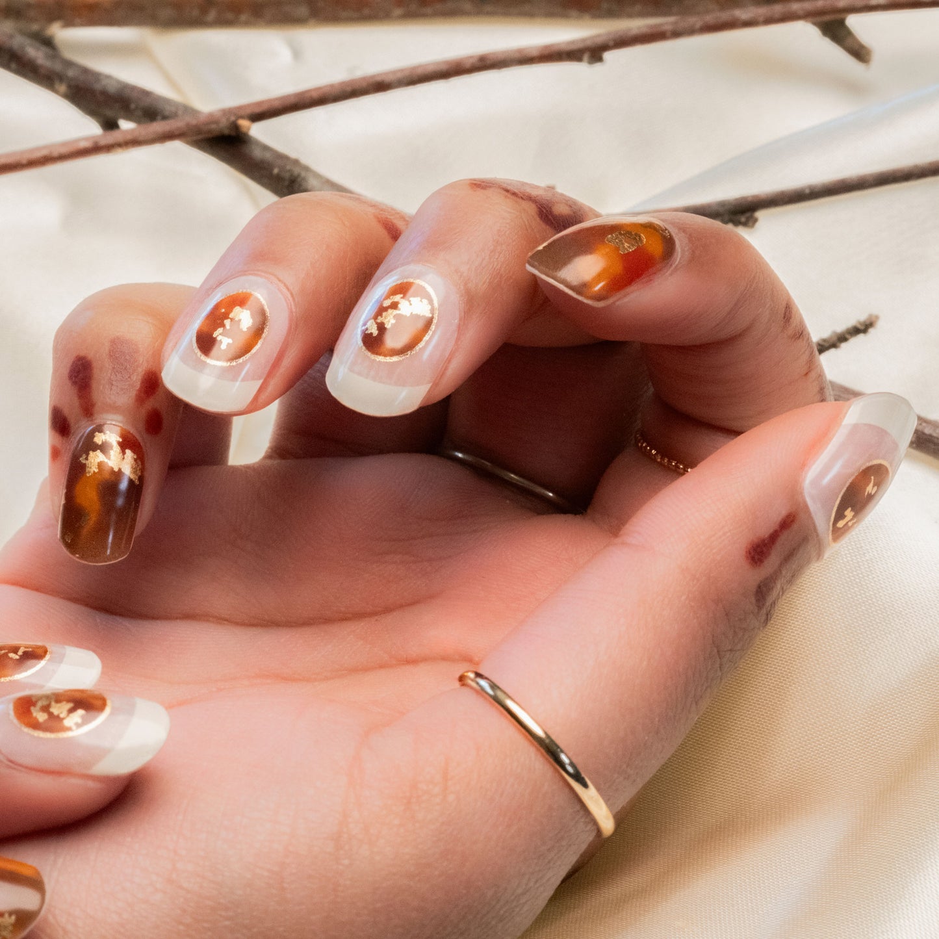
Camera distance of the gold ring seen at (546, 748)? 14.1 cm.
Tell me the distance from the viewpoint to the spot at (312, 746). 14.5 cm.
What is the distance between the camera and the spot at (264, 672)? 16.8 cm.
How far from the spot at (312, 746) is the gold ring seen at (546, 748)? 2.3 cm.
Estimate depth: the spot at (334, 749). 14.5 cm.
How far is the spot at (507, 576) from me, looking through this camera? 17.3 cm.
how far apart the spot at (507, 576) and the spot at (334, 749) 3.7 cm.
